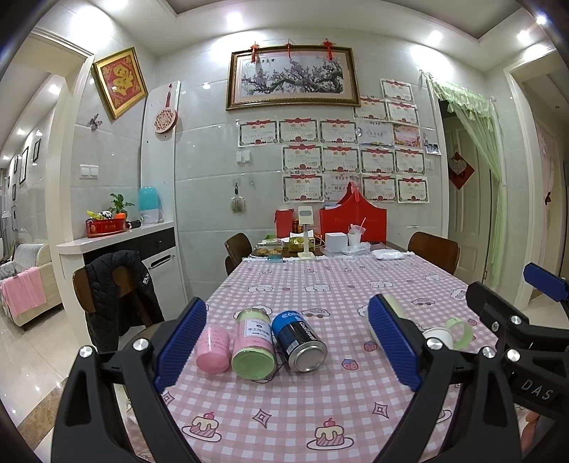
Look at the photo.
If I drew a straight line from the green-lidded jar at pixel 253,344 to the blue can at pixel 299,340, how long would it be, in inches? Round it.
That's roughly 3 inches.

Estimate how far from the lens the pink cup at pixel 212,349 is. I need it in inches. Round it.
Close to 12 inches.

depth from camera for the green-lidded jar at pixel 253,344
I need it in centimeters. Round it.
It's roughly 30 centimeters from the lens.

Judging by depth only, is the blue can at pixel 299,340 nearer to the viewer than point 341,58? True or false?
True

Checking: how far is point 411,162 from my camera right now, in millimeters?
Close to 1384 millimeters.

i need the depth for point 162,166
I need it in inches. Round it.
I'd estimate 58 inches.

